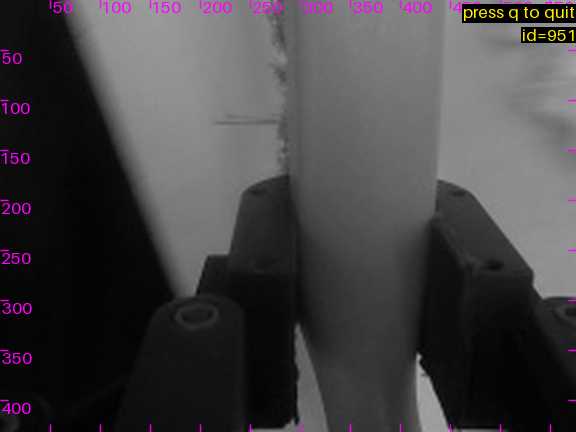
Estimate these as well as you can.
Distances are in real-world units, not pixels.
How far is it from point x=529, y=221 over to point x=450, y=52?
Best guess: 6.4 centimetres.
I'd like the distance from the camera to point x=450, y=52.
About 19.6 centimetres.
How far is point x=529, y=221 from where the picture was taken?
Approximately 18.9 centimetres.
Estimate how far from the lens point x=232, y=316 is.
Maybe 7.2 centimetres.
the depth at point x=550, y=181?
About 18.8 centimetres from the camera.
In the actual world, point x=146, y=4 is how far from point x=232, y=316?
approx 18.0 centimetres
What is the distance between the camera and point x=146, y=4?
Depth: 21.8 centimetres.
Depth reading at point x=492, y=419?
About 8.0 centimetres from the camera.
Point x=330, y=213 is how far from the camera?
The depth is 8.7 centimetres.
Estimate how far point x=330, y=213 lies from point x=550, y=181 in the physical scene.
About 13.0 centimetres apart.
